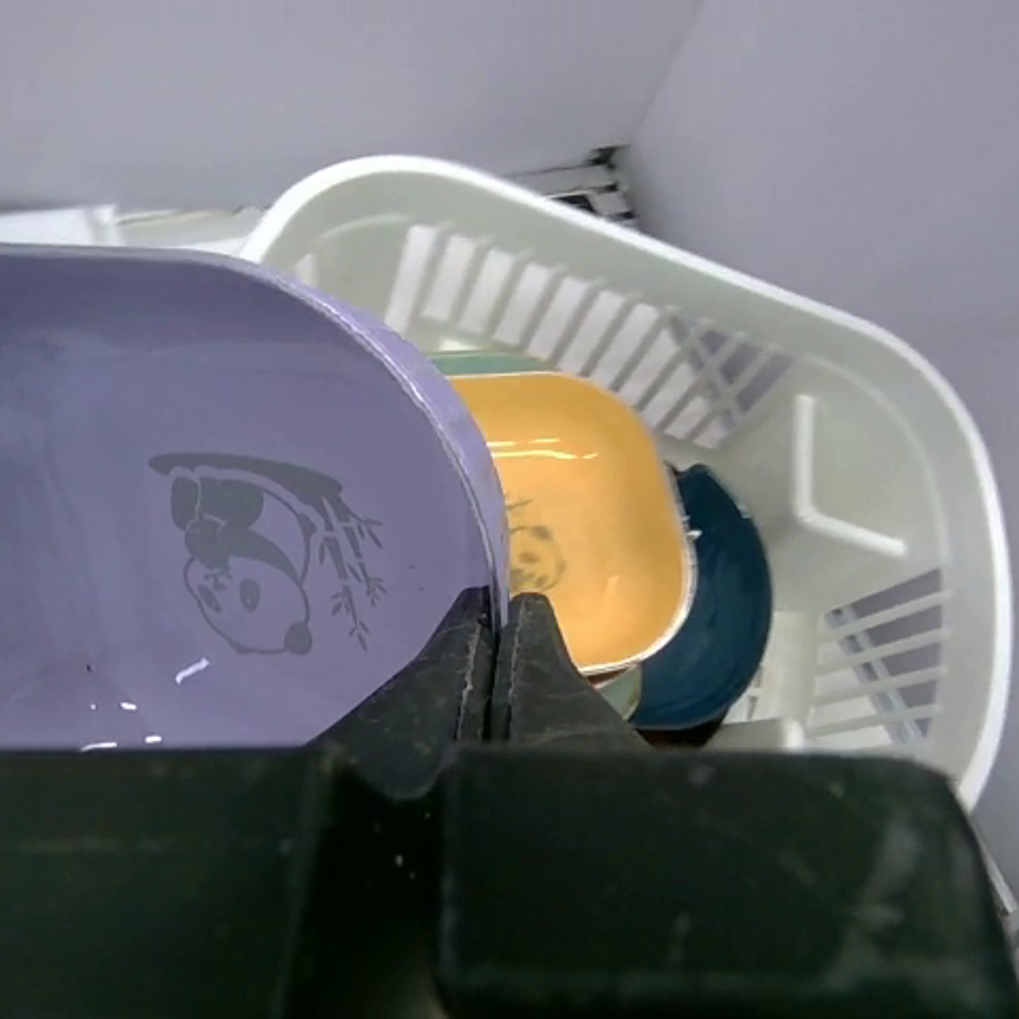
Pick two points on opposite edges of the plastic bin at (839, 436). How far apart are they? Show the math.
Physical size ≈ 38.5 cm
Edge pixels: (447, 164), (999, 738)
Size in pixels = √((999 − 447)² + (738 − 164)²) = 796 px
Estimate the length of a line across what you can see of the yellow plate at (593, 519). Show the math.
Physical size ≈ 14.1 cm
Edge pixels: (544, 373), (629, 662)
Size in pixels = √((629 − 544)² + (662 − 373)²) = 301 px
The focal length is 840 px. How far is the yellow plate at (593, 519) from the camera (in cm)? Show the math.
Depth = focal length × physical size / size in pixels = 840 × 14.1 / 301 = 39.3 cm
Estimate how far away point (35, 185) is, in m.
0.52
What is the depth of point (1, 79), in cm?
45.0
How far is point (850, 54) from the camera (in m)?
0.51
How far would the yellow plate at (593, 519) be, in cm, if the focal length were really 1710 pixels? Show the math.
Depth = focal length × physical size / size in pixels = 1710 × 14.1 / 301 = 80.1 cm
